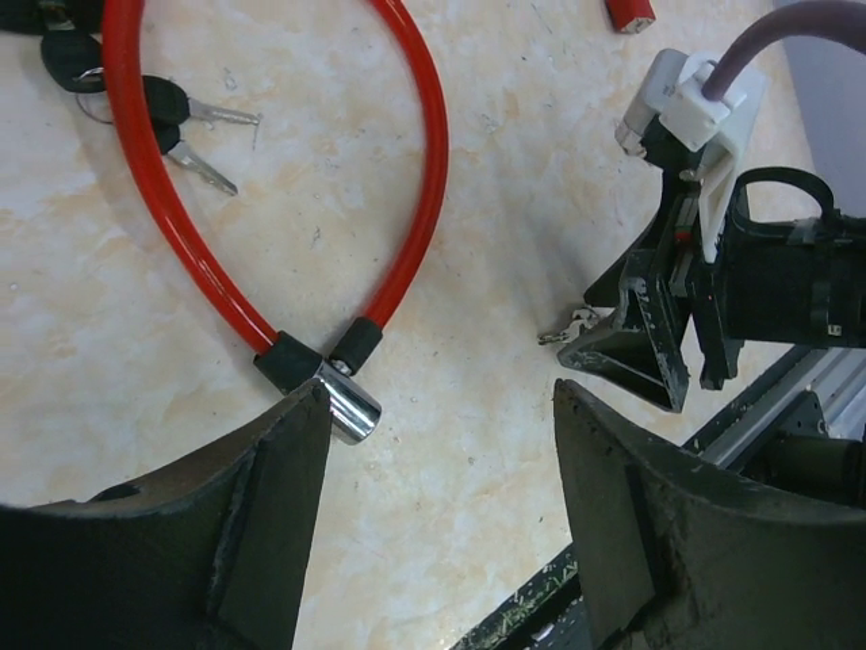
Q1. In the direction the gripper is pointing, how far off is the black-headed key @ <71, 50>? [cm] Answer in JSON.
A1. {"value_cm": 12.3}

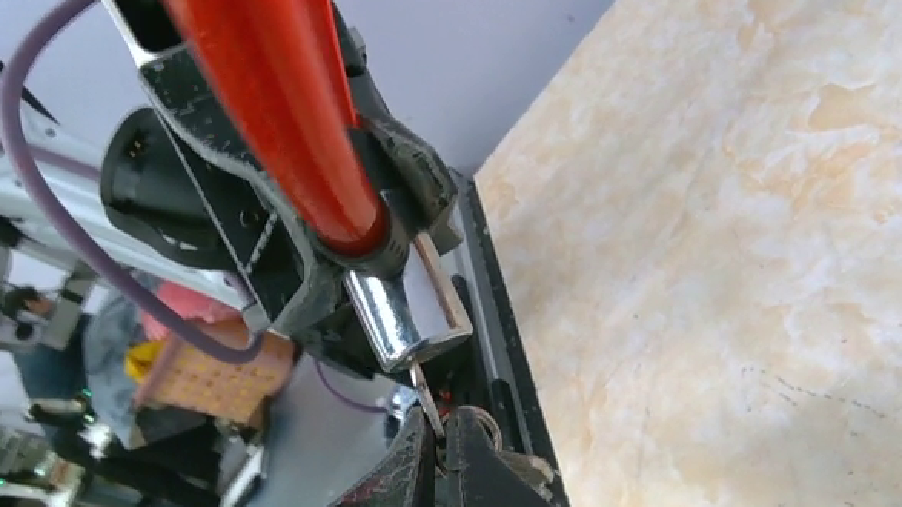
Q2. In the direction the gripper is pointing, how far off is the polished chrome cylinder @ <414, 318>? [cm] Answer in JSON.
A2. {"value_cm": 1.5}

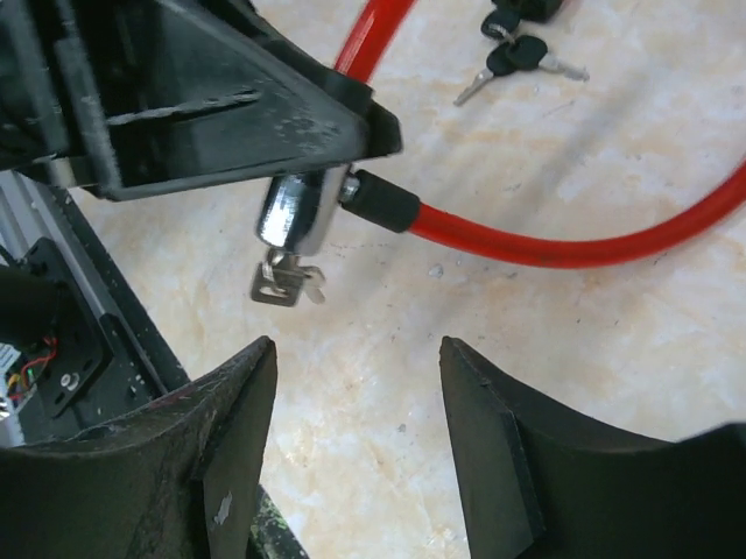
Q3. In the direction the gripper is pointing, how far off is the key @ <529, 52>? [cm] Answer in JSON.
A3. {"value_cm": 20.9}

